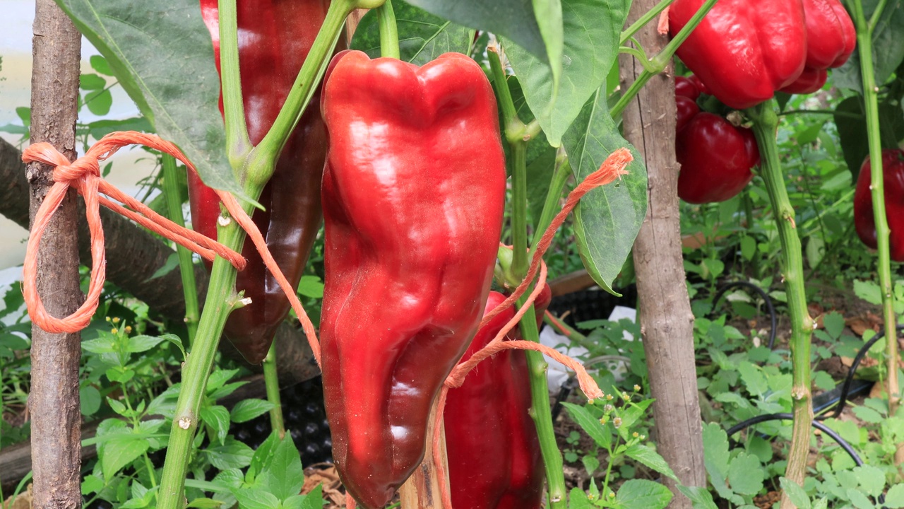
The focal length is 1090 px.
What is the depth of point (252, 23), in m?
0.421
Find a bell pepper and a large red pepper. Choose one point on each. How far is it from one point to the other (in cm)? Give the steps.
Bell pepper: at (403, 251), depth ≈ 38.7 cm
Large red pepper: at (710, 150), depth ≈ 68.4 cm
Offset in the image plane ≈ 19.1 cm
Depth offset = 68.4 − 38.7 = 29.7 cm
Straight-line distance = √(offset in the image plane² + depth offset²) = √(19.1² + 29.7²) = 35.3 cm
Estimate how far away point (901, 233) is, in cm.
80.4
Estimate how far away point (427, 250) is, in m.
0.386
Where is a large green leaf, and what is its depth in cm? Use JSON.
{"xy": [606, 202], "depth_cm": 46.2}
